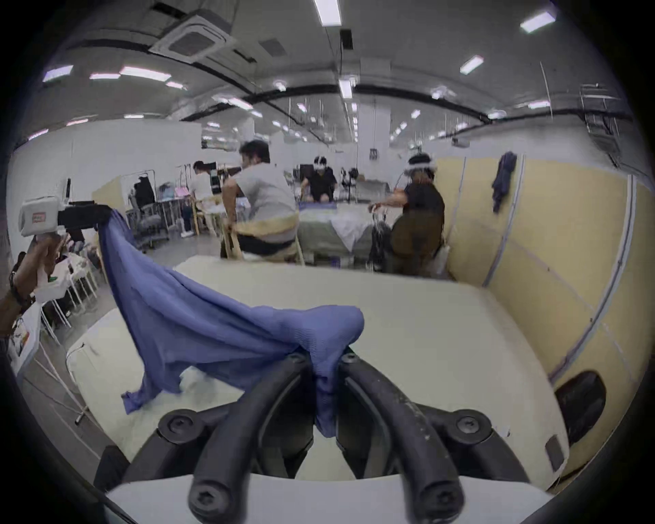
Operator: How far away from the viewer does the spot at (347, 122) sit?
Robot: ~5.74 m
Operator: Depth of the spot at (368, 353) from the viewer?
Robot: ~0.58 m
Operator: Estimate the camera's range to the spot at (300, 300).
Robot: ~0.83 m
Operator: Tell me how far into the scene the spot at (475, 231) sits, measured from the camera.
Robot: ~1.51 m
Operator: distance camera the spot at (348, 153)
Robot: ~6.14 m
Operator: Which would the camera see as farther away: the spot at (456, 350) or the spot at (274, 109)?
Robot: the spot at (274, 109)
